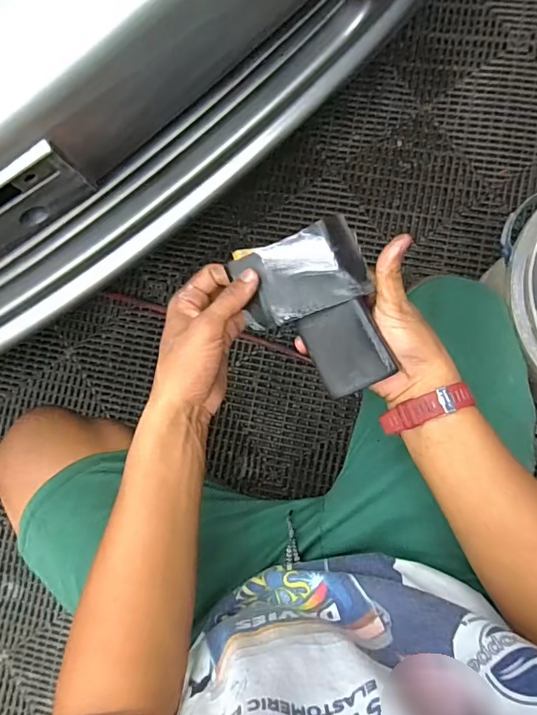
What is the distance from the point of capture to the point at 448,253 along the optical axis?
866 millimetres

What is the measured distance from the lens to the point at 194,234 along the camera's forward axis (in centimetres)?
89.7

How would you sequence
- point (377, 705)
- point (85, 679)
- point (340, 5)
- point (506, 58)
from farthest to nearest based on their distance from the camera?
point (506, 58), point (340, 5), point (85, 679), point (377, 705)

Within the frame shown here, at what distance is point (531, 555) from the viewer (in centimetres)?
35.8

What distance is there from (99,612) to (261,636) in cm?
12.4

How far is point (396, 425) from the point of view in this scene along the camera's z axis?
414 mm

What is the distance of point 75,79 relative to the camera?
0.300 m

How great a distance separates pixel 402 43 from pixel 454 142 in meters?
0.214

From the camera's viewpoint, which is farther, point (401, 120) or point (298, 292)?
point (401, 120)

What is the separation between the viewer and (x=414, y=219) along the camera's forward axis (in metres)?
0.878

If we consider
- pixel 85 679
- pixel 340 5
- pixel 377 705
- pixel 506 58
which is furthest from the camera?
pixel 506 58

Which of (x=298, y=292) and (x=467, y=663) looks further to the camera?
(x=298, y=292)

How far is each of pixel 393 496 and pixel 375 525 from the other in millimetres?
35

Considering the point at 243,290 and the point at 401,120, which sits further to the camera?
the point at 401,120

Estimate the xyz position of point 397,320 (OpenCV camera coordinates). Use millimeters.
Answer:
(106, -30, 395)

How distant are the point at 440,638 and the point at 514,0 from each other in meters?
1.056

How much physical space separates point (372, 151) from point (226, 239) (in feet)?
1.031

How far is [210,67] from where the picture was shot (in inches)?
15.01

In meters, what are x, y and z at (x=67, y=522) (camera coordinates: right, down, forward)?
(-0.212, 0.174, 0.508)

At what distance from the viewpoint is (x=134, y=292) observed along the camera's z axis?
0.913 meters

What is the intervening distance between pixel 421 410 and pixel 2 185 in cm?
35.8

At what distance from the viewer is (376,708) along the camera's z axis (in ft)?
0.956

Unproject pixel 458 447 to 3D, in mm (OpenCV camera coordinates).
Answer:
(153, 72, 388)
